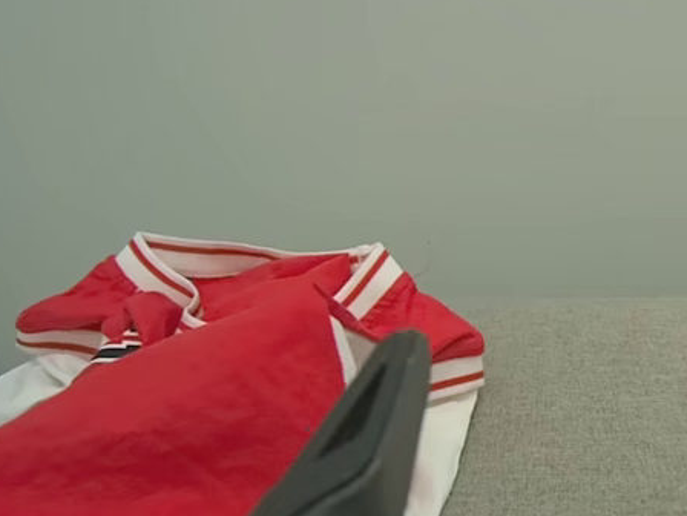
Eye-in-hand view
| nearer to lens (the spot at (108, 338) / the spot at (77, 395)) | the spot at (77, 395) |
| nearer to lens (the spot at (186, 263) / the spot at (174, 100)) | the spot at (186, 263) |
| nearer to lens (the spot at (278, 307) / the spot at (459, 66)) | the spot at (278, 307) |
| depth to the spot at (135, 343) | 0.328 m |
